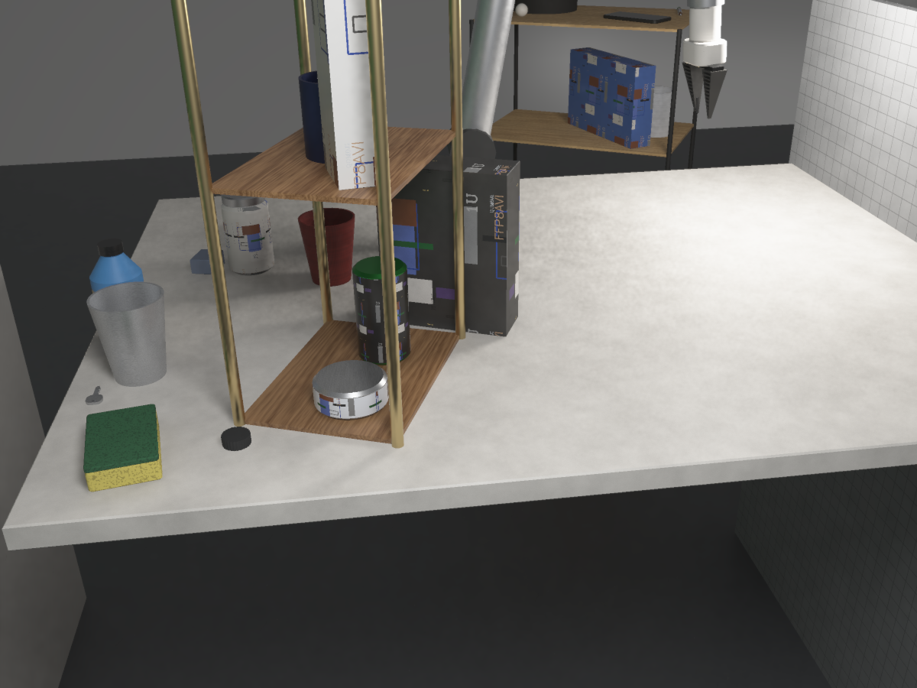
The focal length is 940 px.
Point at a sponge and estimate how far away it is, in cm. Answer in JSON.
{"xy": [122, 448], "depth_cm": 96.3}
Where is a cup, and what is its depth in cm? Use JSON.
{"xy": [335, 244], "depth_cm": 135.8}
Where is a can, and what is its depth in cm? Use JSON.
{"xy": [350, 390], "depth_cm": 103.8}
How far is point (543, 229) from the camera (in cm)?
159.4
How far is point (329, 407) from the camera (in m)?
1.04
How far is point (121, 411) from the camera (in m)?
1.03
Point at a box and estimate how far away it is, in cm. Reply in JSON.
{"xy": [483, 244], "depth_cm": 118.7}
